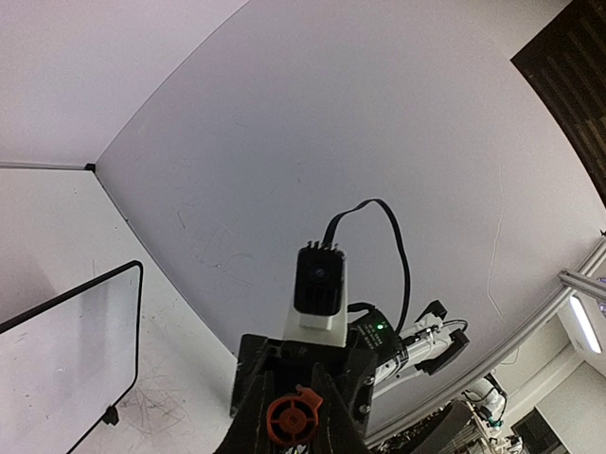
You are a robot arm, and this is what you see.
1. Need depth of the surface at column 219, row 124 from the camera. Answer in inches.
27.9 inches.
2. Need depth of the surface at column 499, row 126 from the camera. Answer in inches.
23.8 inches.
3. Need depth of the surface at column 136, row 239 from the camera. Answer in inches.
28.2 inches.
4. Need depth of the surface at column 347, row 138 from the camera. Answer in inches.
26.3 inches.
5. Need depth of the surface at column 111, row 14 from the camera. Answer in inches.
17.1 inches.
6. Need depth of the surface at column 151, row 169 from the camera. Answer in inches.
29.3 inches.
